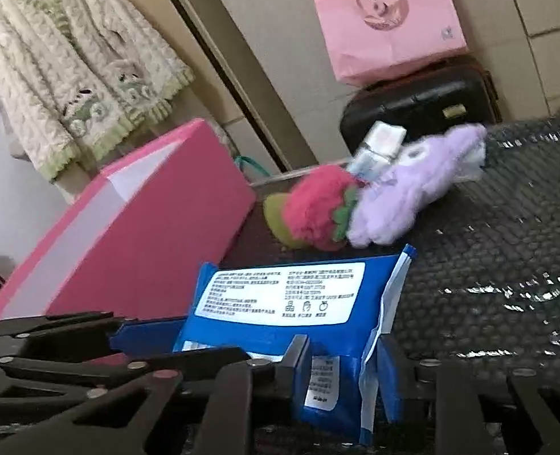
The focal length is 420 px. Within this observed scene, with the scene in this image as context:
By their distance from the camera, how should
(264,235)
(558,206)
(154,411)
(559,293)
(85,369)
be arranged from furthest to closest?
(264,235) > (558,206) > (559,293) > (85,369) > (154,411)

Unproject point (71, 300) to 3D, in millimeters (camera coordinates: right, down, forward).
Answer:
(-150, 49, 274)

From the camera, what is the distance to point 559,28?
81.2 cm

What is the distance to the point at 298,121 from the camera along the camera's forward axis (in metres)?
1.24

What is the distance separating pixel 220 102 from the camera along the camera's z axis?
4.652ft

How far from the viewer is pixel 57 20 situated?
101.6cm

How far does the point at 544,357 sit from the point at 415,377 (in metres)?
0.11

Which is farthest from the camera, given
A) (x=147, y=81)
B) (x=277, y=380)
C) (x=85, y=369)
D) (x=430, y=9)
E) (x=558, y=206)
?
(x=147, y=81)

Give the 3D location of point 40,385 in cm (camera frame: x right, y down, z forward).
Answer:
(-8.6, 5.3, 12.5)

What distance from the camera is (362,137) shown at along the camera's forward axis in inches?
37.96

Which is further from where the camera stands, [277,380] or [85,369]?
[85,369]

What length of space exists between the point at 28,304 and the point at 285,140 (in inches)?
40.69

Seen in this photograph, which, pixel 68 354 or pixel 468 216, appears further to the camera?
pixel 468 216

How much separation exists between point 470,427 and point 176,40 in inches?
56.62

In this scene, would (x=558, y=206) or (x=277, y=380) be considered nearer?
(x=277, y=380)

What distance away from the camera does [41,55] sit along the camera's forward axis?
3.231 ft

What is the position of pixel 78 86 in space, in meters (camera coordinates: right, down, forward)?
(-0.574, -0.394, 1.049)

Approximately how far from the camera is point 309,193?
297 mm

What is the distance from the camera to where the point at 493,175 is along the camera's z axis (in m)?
0.29

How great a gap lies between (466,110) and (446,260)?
70.0cm

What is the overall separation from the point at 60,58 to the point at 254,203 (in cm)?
92.7

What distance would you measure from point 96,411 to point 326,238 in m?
0.25

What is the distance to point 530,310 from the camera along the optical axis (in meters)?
0.19
